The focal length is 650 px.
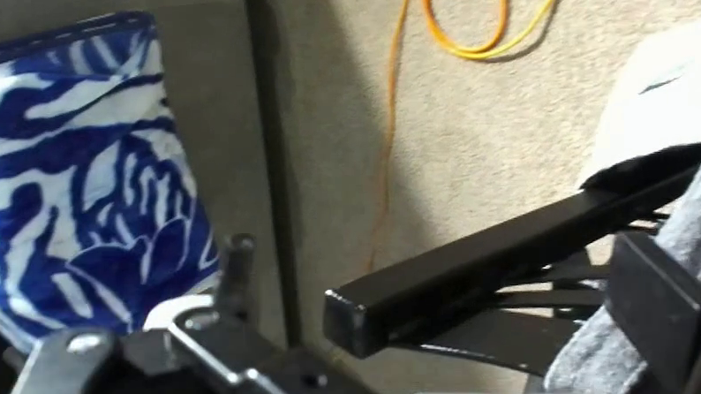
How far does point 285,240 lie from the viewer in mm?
1902

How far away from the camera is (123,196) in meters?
1.16

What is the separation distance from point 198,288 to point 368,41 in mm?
648

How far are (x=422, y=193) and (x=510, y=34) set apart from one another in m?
0.43

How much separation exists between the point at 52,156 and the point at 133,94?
0.18 meters

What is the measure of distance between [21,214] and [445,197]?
849 mm

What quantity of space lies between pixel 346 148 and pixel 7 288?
32.28 inches

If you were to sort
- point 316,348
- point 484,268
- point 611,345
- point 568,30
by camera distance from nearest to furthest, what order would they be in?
point 611,345 → point 484,268 → point 568,30 → point 316,348

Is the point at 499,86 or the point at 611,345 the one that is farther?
the point at 499,86

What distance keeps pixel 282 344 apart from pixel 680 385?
6.002 ft

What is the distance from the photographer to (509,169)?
130.3cm

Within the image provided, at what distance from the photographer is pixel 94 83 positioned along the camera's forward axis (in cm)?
106.6

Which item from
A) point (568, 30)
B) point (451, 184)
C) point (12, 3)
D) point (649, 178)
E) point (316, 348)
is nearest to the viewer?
point (649, 178)

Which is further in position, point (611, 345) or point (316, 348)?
point (316, 348)

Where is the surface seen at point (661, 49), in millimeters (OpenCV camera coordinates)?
(326, -155, 700)

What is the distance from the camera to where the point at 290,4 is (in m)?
1.56

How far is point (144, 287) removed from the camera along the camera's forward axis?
1232 mm

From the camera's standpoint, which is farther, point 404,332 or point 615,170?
point 615,170

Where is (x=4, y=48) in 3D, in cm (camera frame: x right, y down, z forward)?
(-54.0, -23.3, 98.6)

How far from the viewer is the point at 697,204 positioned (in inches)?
13.07

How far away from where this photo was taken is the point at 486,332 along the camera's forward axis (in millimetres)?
281

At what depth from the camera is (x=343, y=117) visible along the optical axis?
156.9 cm

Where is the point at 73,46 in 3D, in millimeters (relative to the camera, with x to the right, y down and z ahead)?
(-457, -249, 1047)
